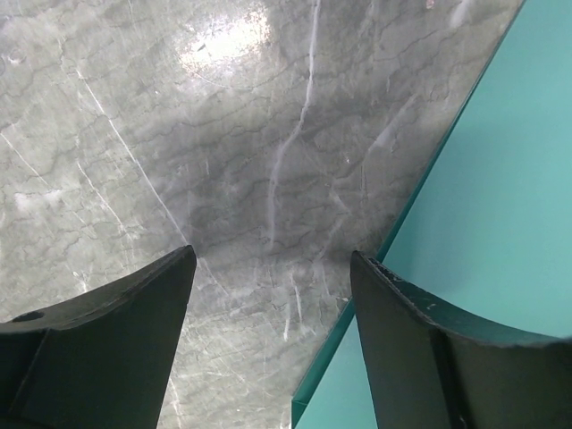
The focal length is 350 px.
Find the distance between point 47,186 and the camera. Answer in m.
It's 0.144 m away.
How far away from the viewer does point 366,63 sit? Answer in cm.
It's about 11.6 cm away.
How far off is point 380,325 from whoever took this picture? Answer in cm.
The depth is 10.5 cm.
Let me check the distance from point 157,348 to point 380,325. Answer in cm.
About 7.0 cm apart.
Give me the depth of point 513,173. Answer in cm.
About 12.7 cm.
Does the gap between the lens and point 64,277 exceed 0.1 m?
Yes.
